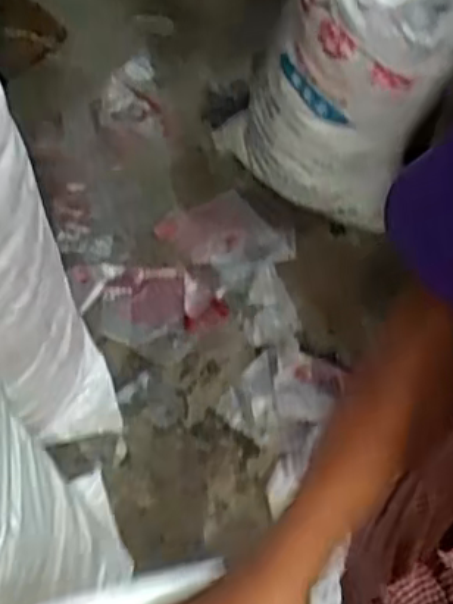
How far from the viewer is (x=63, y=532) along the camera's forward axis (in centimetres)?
98.9

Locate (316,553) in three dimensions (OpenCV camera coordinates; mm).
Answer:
(52, 143, 462)

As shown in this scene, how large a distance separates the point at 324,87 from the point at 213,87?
419 millimetres

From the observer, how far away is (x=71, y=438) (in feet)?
4.419

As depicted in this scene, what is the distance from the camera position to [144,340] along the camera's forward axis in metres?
1.453

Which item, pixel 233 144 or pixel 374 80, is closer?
pixel 374 80

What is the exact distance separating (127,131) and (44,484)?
987 mm

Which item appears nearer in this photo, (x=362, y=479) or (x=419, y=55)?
(x=362, y=479)

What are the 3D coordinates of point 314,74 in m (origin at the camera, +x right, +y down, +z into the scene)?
(0.158, -0.408, 1.471)

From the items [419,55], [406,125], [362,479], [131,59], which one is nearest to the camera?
[362,479]

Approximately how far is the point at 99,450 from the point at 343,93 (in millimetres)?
742

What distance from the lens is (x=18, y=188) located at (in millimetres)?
1069

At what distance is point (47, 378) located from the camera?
4.385ft

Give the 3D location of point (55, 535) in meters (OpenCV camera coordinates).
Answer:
(-0.197, 0.271, 0.969)

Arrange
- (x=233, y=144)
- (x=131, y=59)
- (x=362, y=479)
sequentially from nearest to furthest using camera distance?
(x=362, y=479), (x=233, y=144), (x=131, y=59)

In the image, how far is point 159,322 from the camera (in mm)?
1473

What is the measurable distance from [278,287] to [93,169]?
48.9 cm

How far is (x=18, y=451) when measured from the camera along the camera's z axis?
951 mm

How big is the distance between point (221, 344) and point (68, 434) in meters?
0.304

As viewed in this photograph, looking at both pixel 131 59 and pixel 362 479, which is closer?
pixel 362 479

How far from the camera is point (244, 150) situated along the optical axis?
1.652 metres

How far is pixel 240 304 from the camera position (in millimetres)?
1522

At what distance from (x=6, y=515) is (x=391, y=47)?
33.42 inches
